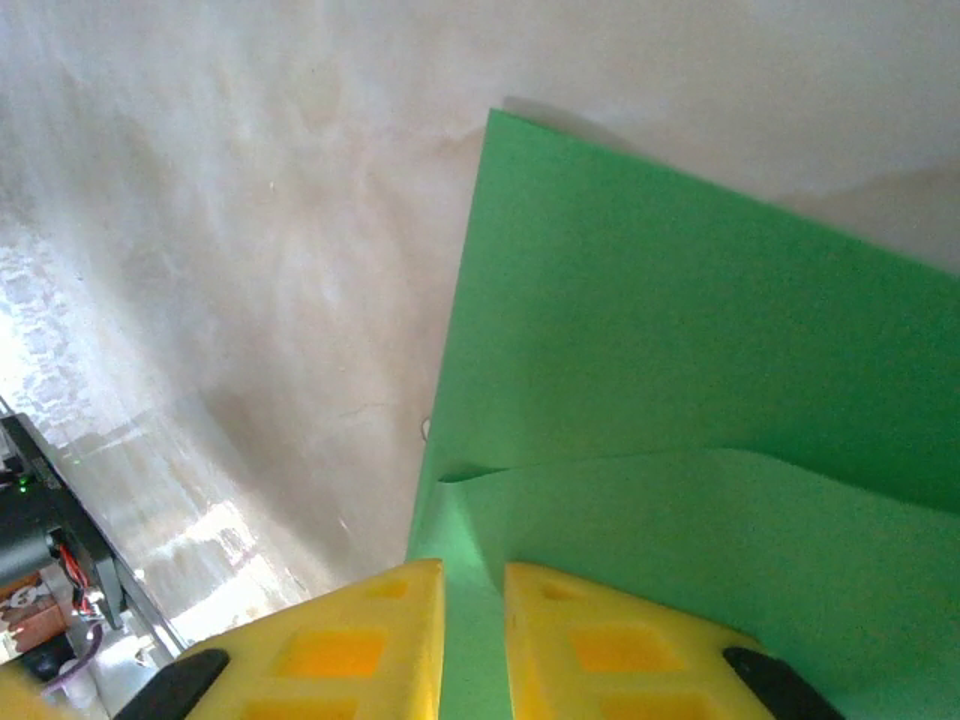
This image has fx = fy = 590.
fingertips to the thin bright green paper sheet located at (648, 314): 2 in
